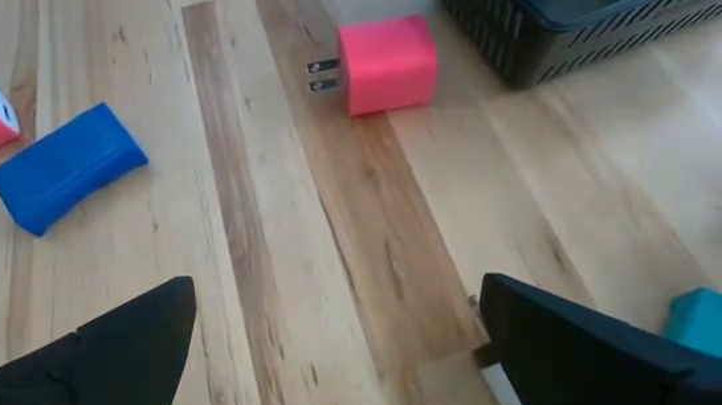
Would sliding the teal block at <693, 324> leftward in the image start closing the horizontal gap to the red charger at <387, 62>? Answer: yes
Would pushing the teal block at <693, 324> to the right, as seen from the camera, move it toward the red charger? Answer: no
